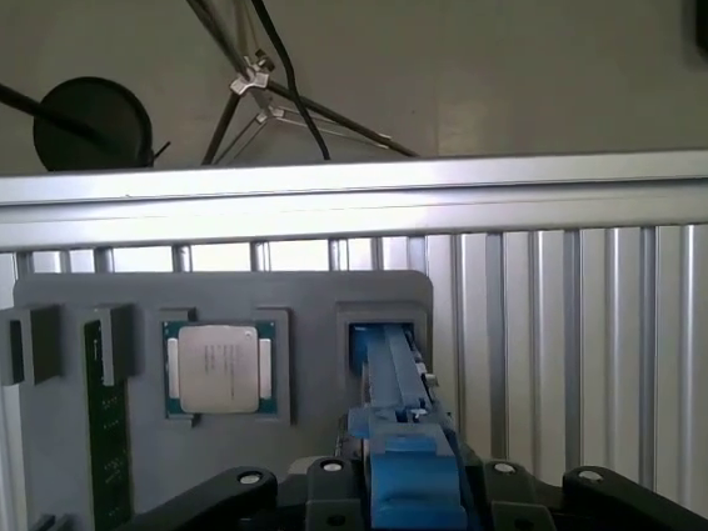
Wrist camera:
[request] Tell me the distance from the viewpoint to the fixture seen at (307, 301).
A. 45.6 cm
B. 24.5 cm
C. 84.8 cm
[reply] B.
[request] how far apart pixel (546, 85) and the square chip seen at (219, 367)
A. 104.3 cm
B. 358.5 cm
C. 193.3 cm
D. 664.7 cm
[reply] A.
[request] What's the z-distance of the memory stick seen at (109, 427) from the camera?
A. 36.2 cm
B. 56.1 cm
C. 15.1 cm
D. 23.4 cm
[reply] D.
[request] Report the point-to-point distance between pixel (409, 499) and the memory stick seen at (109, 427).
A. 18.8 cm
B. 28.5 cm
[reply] A.
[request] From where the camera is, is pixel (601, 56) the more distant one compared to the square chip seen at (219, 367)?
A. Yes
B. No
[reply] A.
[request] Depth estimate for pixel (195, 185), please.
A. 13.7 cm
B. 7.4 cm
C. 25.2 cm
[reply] C.
